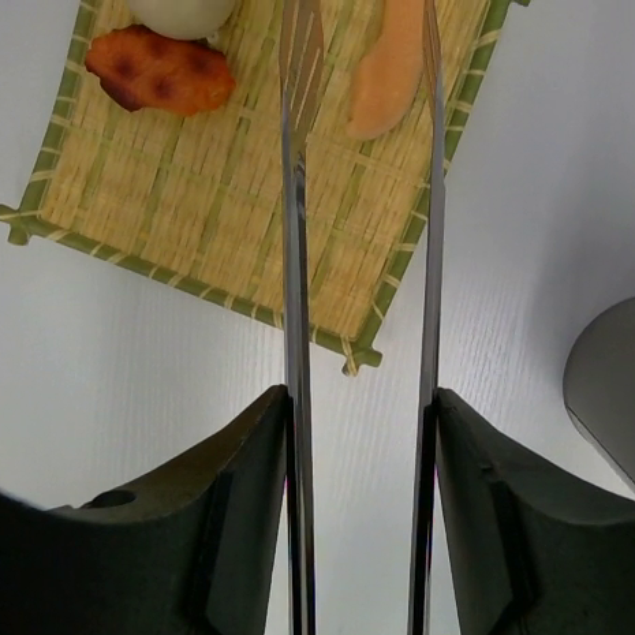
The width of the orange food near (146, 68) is 3.5 cm.
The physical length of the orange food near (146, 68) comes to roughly 7.4 cm.
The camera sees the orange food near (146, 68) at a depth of 26.8 cm.
